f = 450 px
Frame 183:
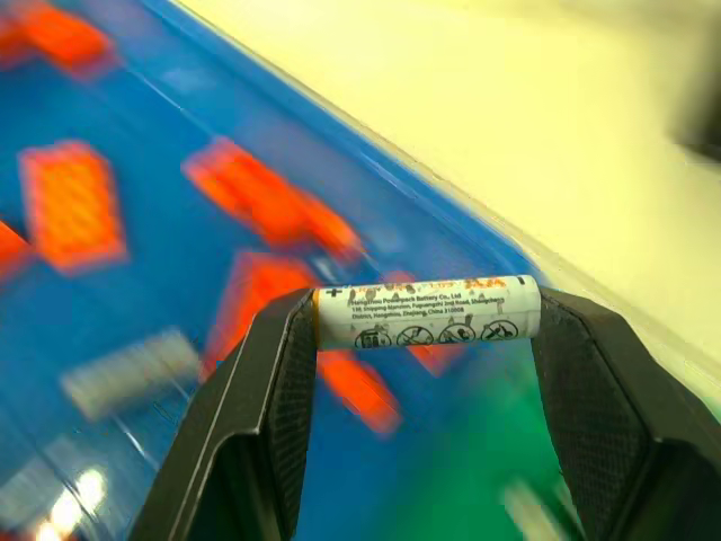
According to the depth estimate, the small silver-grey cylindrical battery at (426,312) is 9.4cm from the camera.
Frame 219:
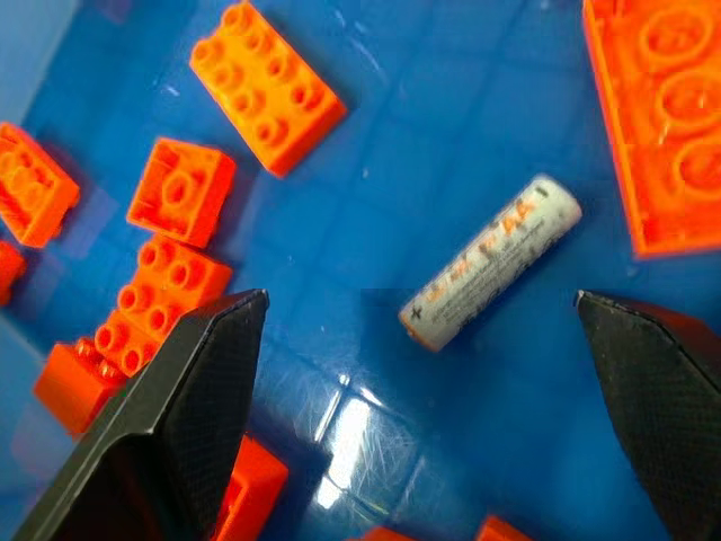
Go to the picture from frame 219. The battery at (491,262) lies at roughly 10.8cm from the camera.
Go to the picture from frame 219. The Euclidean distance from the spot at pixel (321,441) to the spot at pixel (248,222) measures 7.7cm.
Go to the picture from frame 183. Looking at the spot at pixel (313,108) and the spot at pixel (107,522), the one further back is the spot at pixel (313,108).
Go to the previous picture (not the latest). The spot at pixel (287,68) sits 28.0cm from the camera.
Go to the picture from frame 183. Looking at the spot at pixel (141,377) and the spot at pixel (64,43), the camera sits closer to the spot at pixel (141,377).
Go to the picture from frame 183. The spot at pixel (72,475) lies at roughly 15.9cm from the camera.
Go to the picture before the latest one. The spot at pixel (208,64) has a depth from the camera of 27.0cm.
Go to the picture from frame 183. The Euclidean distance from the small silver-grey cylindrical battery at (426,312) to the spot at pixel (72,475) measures 15.0cm.
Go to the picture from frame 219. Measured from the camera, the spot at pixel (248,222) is 15.5cm away.
